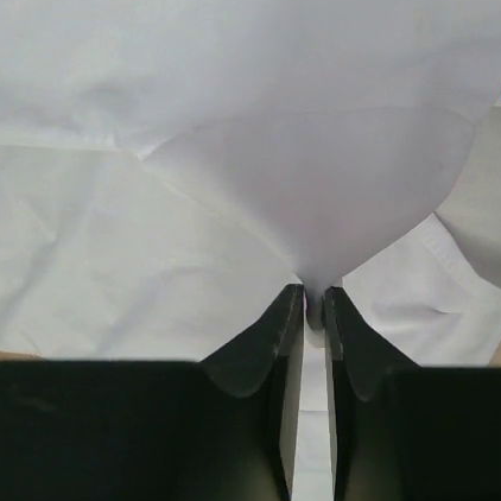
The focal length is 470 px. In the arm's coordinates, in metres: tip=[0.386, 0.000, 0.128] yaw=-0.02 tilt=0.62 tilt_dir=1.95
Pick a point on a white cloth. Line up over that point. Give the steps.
White cloth: at (179, 132)
Going straight down, the gripper lands at: (311, 294)
Error right in the image: about -0.107 m
Error up in the image: about 0.039 m
Image right, in the arm's axes = (cos(yaw), sin(yaw)) = (cos(-0.02), sin(-0.02)) = (1.000, -0.020)
Image up, in the arm's axes = (-sin(yaw), cos(yaw)) = (0.020, 1.000)
Move = error right * image right + error up * image up = -0.107 * (1.000, -0.020) + 0.039 * (0.020, 1.000) = (-0.106, 0.041) m
Goal = tip + move = (0.386, 0.000) + (-0.106, 0.041) = (0.280, 0.041) m
Distance to move = sqrt((-0.106)^2 + 0.041^2) = 0.114 m
Lined up before the move (within 0.02 m)? 0.114 >= 0.02, so no
